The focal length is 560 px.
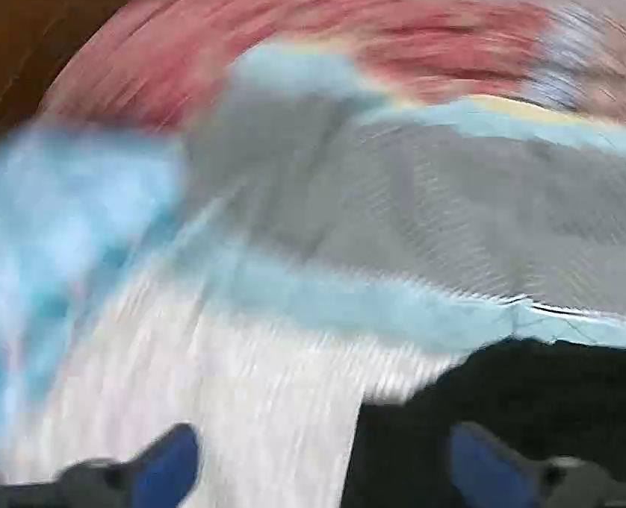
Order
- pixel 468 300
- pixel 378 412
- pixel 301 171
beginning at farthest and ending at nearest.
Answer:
pixel 301 171 → pixel 468 300 → pixel 378 412

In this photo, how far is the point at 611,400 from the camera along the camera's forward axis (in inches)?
14.61

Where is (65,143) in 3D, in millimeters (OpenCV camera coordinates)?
(-337, -157, 707)

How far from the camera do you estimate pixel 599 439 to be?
346 mm

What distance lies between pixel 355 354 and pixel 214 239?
8.89 inches

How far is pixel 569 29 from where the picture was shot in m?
0.860

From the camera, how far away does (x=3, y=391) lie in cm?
41.3

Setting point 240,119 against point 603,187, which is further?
point 240,119

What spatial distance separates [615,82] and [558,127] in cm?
29.8

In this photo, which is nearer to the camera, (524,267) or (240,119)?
(524,267)

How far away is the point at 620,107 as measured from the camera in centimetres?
70.7

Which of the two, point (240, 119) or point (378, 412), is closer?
point (378, 412)

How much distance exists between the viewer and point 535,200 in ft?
1.942

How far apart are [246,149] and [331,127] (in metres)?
0.105

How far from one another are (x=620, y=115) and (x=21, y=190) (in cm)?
78.2

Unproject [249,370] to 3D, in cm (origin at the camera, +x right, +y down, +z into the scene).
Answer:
(-5.4, 9.8, 46.9)

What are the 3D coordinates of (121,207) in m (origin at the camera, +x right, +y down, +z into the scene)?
(-0.206, -0.053, 0.581)

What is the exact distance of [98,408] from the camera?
0.434 m

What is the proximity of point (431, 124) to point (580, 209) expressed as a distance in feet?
0.677

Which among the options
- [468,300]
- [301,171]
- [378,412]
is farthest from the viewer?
[301,171]

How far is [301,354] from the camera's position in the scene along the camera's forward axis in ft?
1.578

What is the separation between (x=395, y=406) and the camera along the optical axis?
401 millimetres

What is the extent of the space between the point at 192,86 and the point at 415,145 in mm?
292
